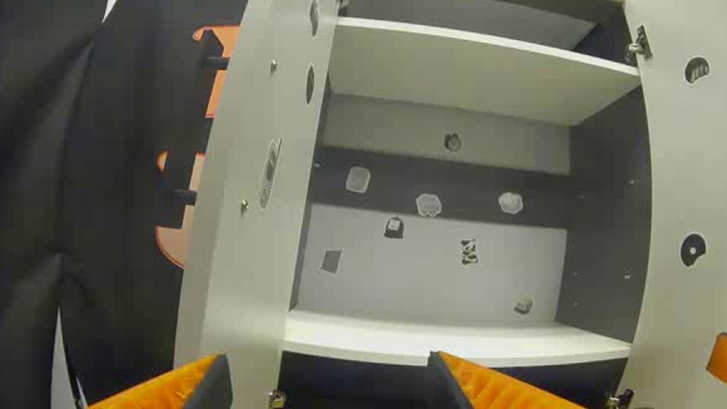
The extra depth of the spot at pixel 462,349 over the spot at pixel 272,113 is 22.5 centimeters.
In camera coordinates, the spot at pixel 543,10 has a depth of 55.5 centimeters.
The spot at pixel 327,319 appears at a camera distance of 60.2 centimeters.
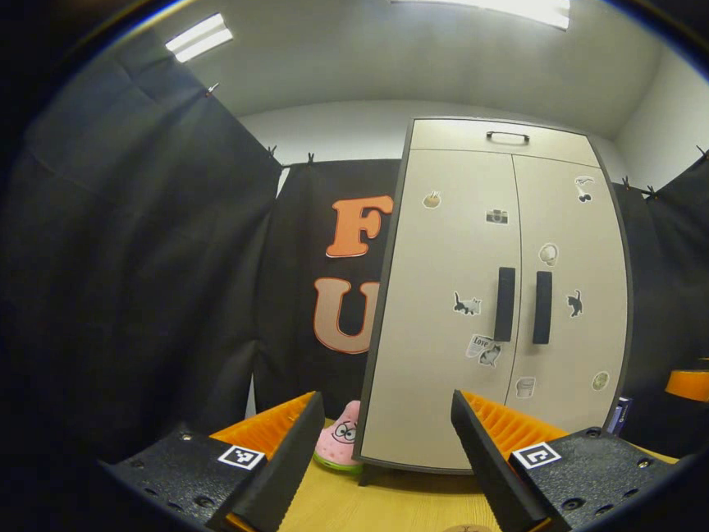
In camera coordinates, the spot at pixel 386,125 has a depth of 144.7 centimeters.
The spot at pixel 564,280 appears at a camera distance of 38.0 centimeters.
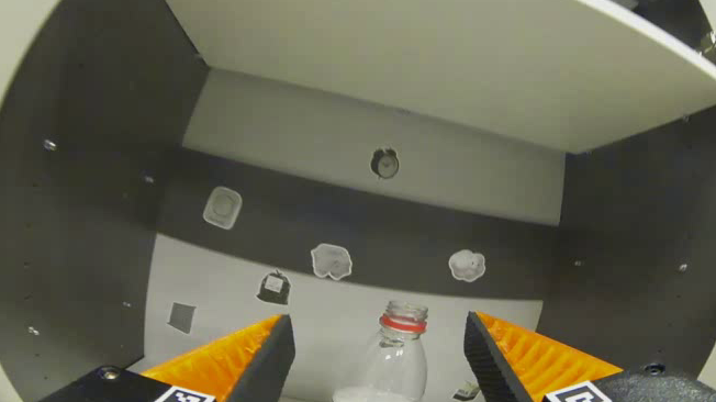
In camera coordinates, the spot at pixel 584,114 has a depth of 28.8 centimeters.
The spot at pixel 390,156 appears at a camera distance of 39.1 centimeters.
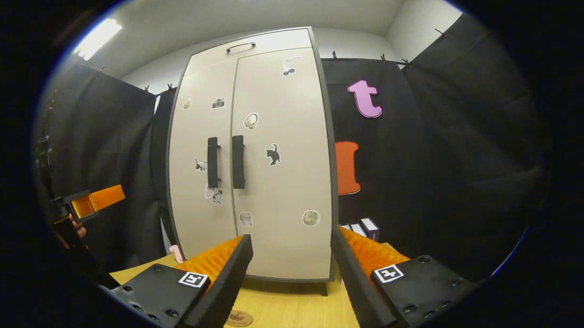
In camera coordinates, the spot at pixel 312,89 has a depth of 39.8 centimeters.
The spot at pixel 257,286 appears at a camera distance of 46.7 centimeters.
